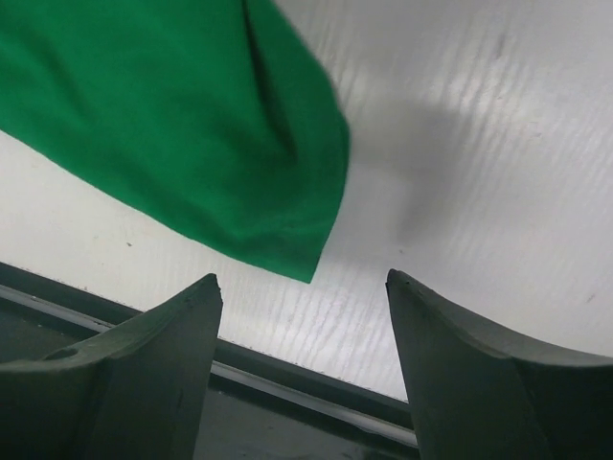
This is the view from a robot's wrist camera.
the spot at pixel <56, 334> → the black base rail @ <287, 383> length ... 5.9 inches
the black base rail @ <287, 383> depth beyond the spot at pixel <212, 41> ... 2.7 inches
nearest pick (the spot at pixel <211, 106>, the spot at pixel <39, 282>) ... the spot at pixel <211, 106>
